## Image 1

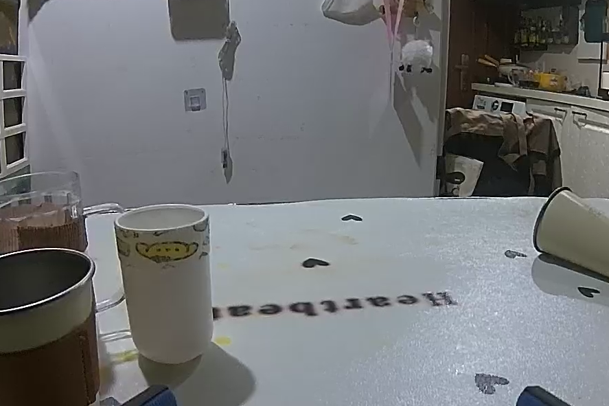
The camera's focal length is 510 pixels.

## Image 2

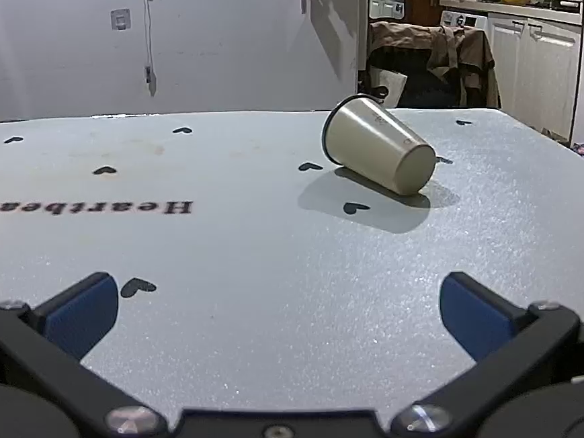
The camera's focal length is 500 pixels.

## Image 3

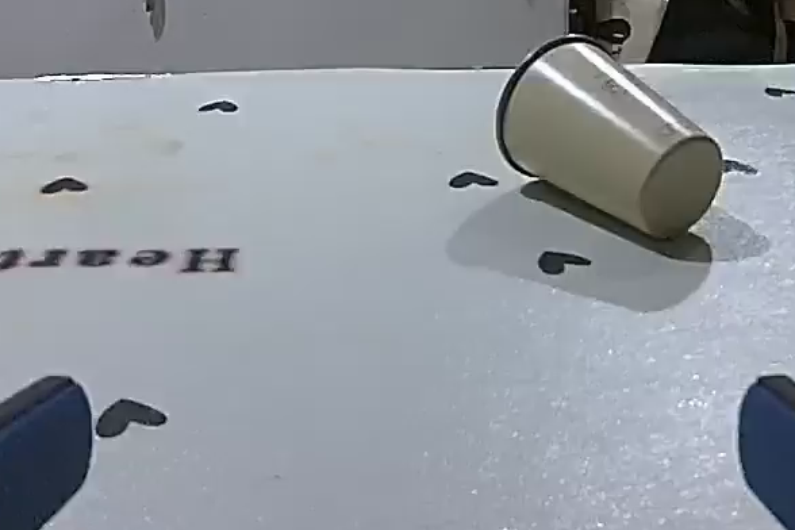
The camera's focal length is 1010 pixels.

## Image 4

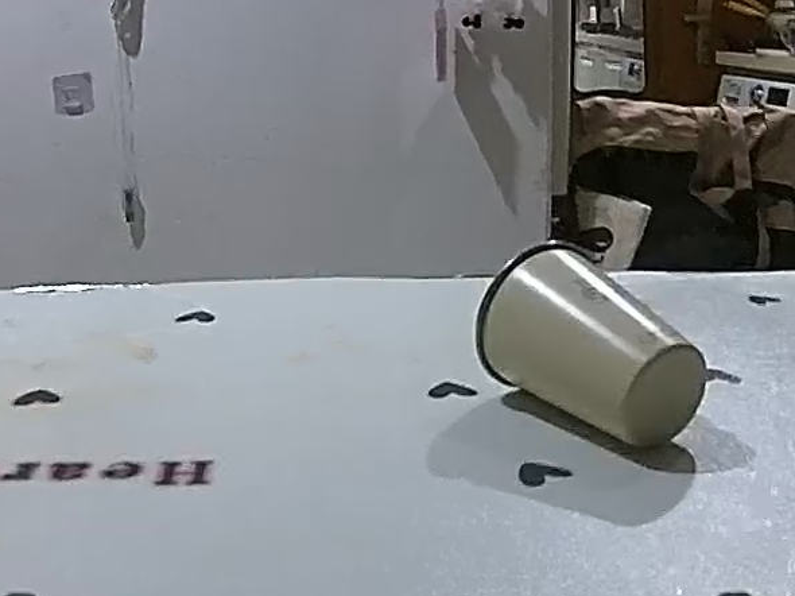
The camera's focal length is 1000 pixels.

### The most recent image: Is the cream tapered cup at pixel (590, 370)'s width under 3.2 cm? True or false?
False

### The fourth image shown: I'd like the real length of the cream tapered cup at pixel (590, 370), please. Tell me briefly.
About 12.5 cm.

